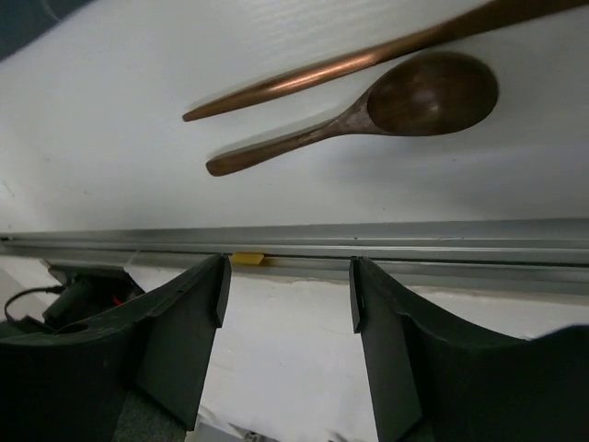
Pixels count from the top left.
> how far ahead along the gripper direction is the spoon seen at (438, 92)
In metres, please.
Approximately 0.034 m.
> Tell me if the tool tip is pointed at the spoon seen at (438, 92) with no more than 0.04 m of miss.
no
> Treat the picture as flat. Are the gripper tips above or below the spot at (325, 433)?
In the picture, the gripper tips are above the spot at (325, 433).
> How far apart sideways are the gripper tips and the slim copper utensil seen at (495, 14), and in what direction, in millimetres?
Looks like 69 mm right.
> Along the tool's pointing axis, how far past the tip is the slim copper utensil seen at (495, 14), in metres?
Looks like 0.046 m.
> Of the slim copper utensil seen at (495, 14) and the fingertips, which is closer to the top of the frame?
The slim copper utensil seen at (495, 14) is nearer the top of the frame than the fingertips.
